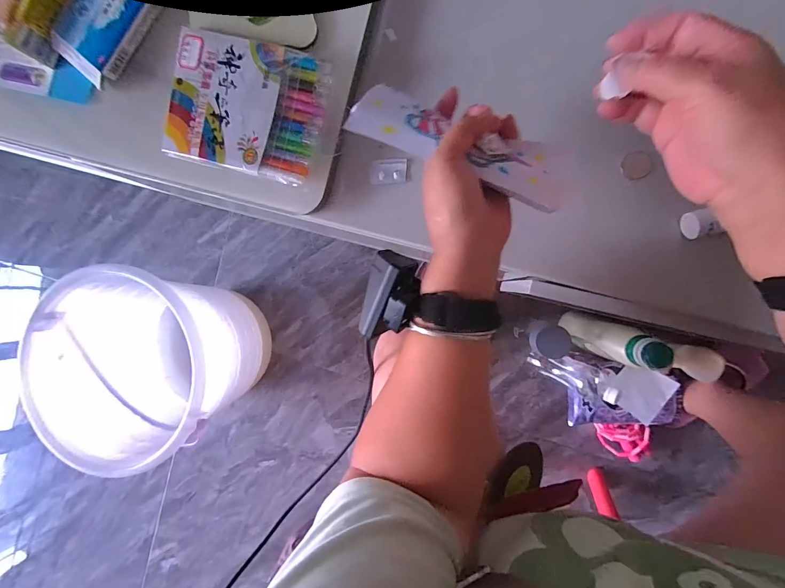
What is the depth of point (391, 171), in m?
0.348
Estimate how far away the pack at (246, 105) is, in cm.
33.7
